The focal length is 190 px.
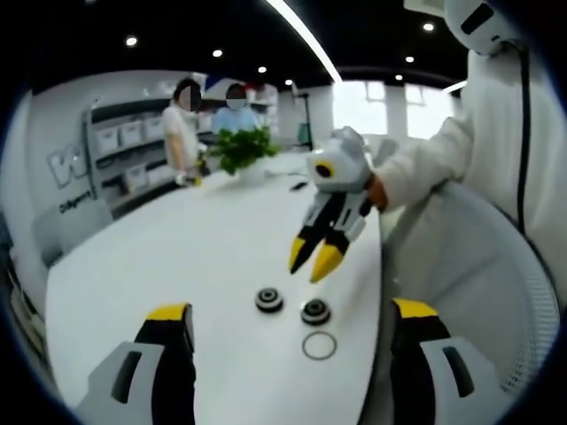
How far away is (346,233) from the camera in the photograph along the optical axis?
0.21m

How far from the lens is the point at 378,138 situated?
411.8 centimetres

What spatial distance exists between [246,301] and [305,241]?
0.14 meters

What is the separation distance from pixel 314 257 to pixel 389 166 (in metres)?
0.23

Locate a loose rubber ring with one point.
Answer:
(319,346)

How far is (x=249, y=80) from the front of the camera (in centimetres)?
351.9

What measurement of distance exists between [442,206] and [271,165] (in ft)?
4.17

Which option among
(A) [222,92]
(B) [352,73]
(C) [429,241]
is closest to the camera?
(C) [429,241]

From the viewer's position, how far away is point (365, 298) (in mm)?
262

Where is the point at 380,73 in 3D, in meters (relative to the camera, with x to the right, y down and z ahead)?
(2.448, -3.774, 3.420)

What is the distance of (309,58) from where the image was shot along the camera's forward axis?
3290mm

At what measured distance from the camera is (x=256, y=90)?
3.49 metres

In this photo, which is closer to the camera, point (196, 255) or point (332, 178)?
point (332, 178)

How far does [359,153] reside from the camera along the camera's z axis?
215 millimetres

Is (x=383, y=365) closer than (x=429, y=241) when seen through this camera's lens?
Yes

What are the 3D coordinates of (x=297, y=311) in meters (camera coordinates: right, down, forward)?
(0.015, 0.142, 0.260)

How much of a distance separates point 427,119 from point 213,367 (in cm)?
564.3

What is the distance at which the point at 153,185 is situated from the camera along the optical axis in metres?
1.88
